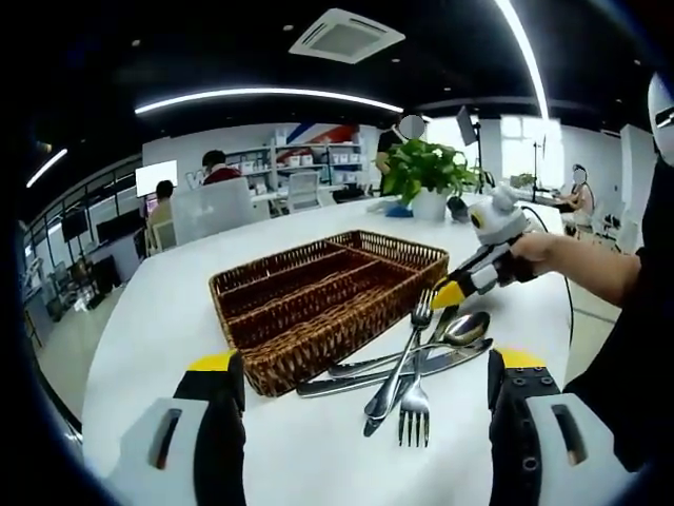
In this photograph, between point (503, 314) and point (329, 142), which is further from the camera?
point (329, 142)

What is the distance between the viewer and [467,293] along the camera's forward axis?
0.865 ft

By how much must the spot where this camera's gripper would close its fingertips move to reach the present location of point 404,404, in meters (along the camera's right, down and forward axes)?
(0.047, 0.081, 0.044)

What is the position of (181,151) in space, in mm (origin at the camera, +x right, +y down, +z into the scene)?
(-3435, -2118, 3009)

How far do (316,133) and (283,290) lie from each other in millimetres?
5182

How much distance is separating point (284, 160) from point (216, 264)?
4499mm

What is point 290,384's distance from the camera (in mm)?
189

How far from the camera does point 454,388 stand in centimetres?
17.5

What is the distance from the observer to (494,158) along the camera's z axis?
357.3cm

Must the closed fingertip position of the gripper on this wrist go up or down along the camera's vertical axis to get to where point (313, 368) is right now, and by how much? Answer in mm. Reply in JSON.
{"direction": "down", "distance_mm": 60}

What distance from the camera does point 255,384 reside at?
0.172 meters

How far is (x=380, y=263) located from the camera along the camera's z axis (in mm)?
358

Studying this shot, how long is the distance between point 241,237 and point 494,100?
445.5 centimetres

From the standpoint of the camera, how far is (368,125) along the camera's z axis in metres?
4.923

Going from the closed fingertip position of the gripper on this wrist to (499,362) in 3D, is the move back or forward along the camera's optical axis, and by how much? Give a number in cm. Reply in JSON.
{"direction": "back", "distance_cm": 3.7}

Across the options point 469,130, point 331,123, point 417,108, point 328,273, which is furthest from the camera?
point 331,123

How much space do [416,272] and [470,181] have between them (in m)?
0.585

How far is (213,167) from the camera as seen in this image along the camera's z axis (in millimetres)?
1703

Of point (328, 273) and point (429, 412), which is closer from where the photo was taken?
point (429, 412)

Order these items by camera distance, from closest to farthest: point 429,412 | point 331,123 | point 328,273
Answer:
point 429,412 → point 328,273 → point 331,123

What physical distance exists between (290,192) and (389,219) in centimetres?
197.7

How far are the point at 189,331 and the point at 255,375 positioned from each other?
202 mm

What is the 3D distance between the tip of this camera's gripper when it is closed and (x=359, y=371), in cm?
11.1

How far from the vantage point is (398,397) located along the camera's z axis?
6.93 inches

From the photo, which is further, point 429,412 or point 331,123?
point 331,123

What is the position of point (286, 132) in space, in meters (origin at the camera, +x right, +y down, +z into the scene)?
(-1.516, -2.786, 4.198)

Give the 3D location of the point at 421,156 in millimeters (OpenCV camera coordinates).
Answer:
(219, -337, 662)
